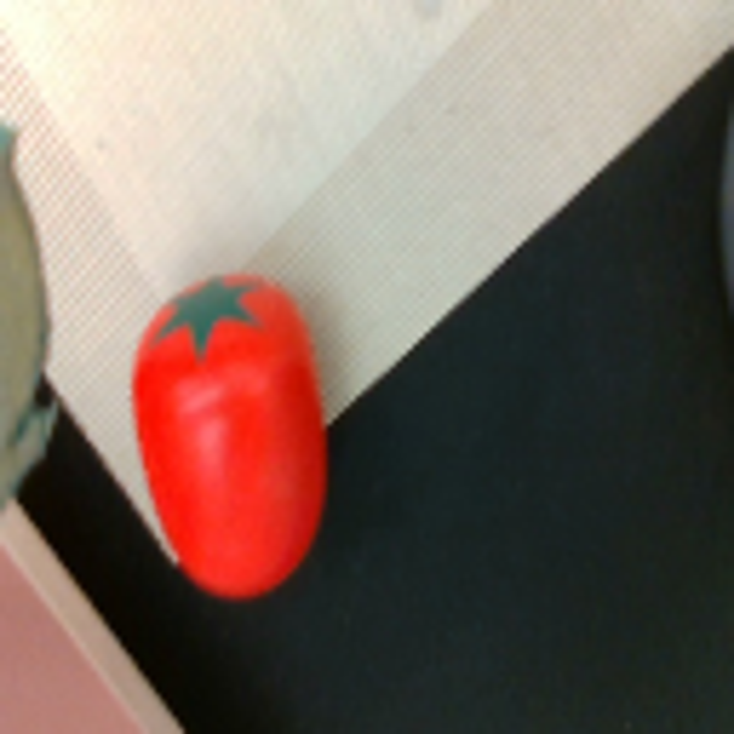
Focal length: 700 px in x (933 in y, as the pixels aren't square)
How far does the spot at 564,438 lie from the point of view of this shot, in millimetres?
Approximately 204 mm.

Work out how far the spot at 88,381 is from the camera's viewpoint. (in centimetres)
Approximately 19.7 cm.

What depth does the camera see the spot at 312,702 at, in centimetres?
Approximately 23.0 cm.

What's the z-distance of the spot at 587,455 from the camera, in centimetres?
Approximately 20.5 cm.

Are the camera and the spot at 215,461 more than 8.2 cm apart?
Yep.

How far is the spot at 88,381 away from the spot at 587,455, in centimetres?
Approximately 14.3 cm.

